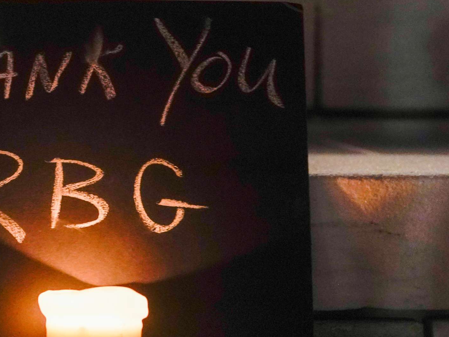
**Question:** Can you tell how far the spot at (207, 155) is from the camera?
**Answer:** 113.2 centimetres

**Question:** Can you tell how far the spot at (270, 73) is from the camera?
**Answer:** 114.2 centimetres

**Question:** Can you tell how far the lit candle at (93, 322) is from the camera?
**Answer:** 105.9 centimetres

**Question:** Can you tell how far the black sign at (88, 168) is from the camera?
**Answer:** 112.8 centimetres

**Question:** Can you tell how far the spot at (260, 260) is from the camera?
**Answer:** 111.6 centimetres

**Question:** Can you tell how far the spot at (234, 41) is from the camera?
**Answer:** 114.5 centimetres

